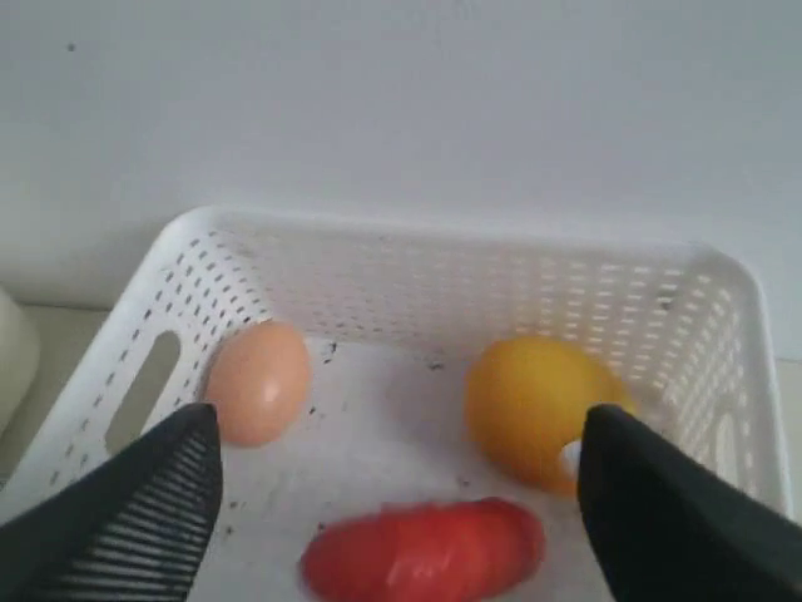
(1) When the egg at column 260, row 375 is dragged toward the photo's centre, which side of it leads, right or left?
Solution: Right.
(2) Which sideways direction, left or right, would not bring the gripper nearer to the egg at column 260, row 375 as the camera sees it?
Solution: Right.
